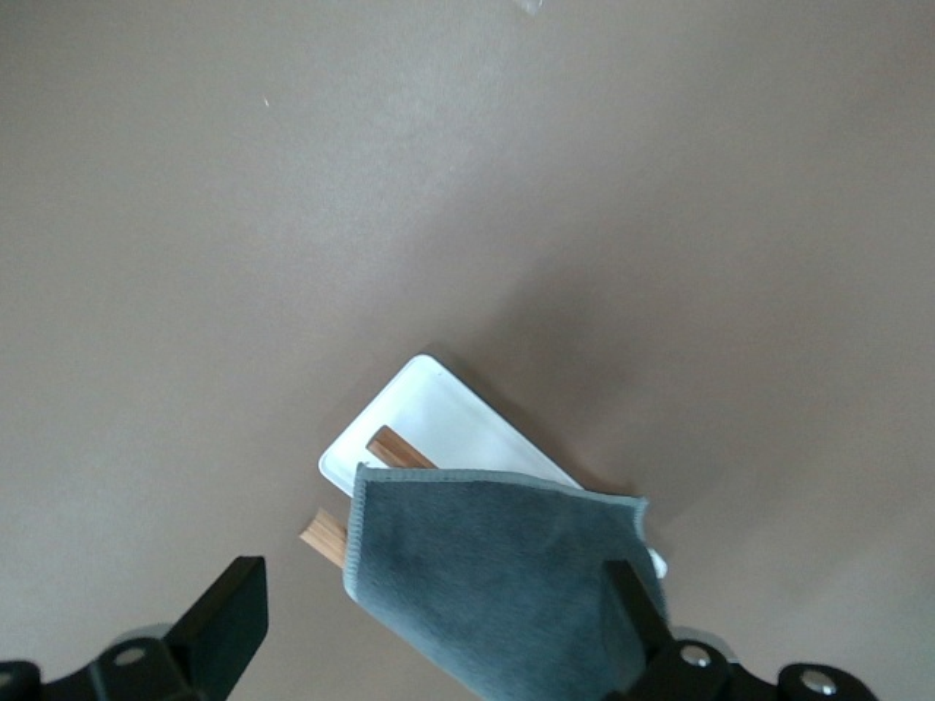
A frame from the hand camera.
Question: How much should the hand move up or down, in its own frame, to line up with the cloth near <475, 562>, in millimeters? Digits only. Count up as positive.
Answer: -41

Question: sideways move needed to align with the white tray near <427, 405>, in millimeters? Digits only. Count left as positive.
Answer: 19

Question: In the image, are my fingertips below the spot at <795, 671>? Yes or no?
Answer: No.

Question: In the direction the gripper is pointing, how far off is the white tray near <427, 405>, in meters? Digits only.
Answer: 0.210

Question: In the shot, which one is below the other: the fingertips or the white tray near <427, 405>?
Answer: The fingertips.

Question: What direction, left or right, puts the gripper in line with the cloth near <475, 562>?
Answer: right

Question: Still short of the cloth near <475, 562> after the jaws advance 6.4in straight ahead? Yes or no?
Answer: No.

